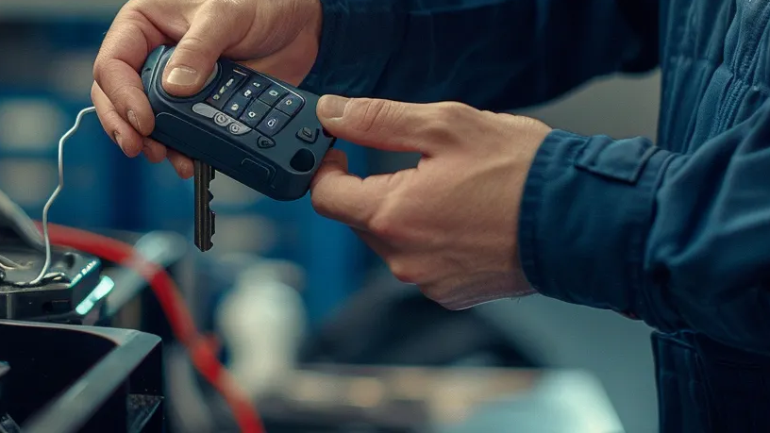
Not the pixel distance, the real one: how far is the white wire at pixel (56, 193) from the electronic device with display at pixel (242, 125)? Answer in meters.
Roughly 0.134 m.
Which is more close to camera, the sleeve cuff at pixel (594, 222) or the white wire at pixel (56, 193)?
The sleeve cuff, it seems.
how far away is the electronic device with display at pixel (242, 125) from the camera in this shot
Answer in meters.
Its depth is about 0.998 m.
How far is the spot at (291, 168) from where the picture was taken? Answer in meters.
It's 0.981 m away.
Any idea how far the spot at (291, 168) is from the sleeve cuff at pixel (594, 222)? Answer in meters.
roughly 0.207 m
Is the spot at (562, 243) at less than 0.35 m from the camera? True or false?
False.
